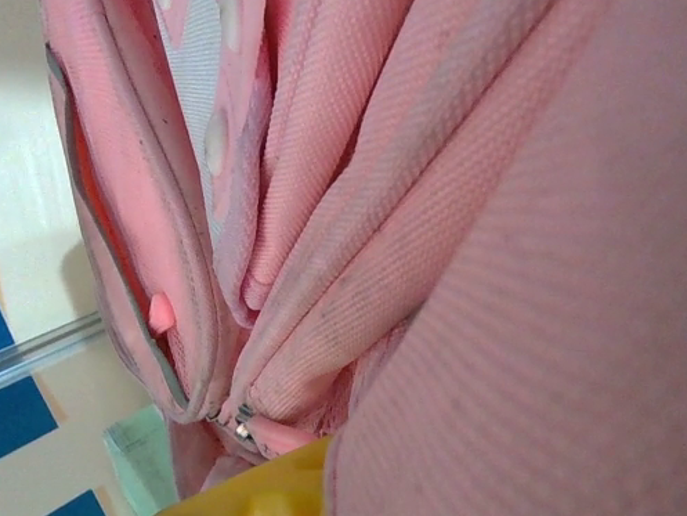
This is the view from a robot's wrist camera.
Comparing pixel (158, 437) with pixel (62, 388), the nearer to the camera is pixel (158, 437).
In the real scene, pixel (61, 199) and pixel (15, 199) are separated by 5.0 centimetres, point to point.
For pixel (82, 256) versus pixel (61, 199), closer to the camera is pixel (61, 199).
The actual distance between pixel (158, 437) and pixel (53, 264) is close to 27.4 centimetres.
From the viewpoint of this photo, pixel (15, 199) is 59.7 centimetres away.
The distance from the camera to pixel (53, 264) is 73.5 centimetres.
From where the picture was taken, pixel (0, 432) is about 81.0 centimetres away.
